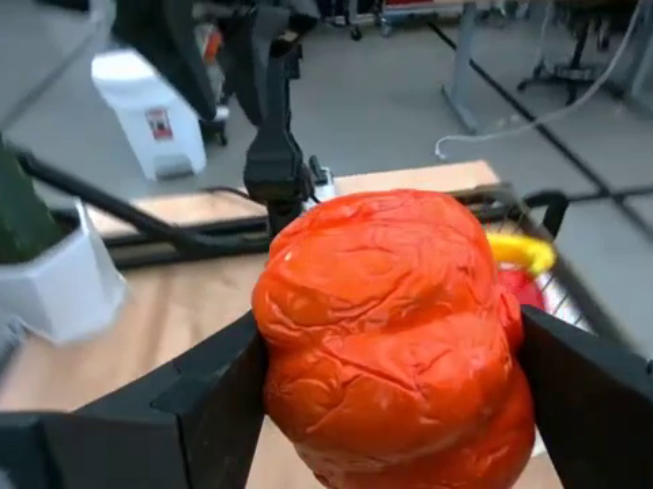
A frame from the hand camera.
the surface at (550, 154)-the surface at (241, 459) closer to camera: the surface at (241, 459)
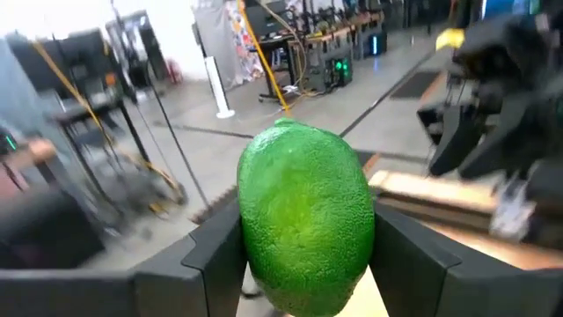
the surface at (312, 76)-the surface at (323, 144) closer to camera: the surface at (323, 144)
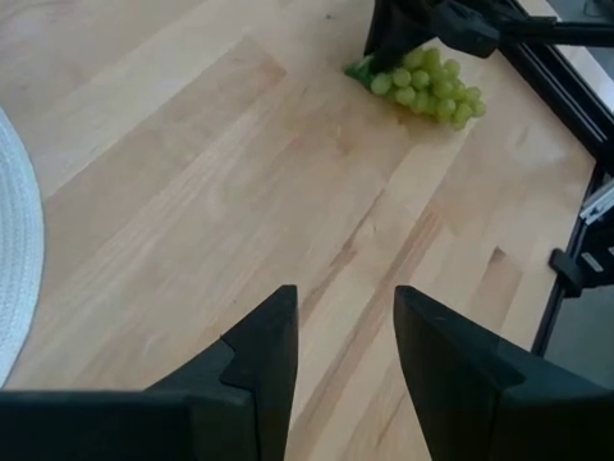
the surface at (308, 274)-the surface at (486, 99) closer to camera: the surface at (308, 274)
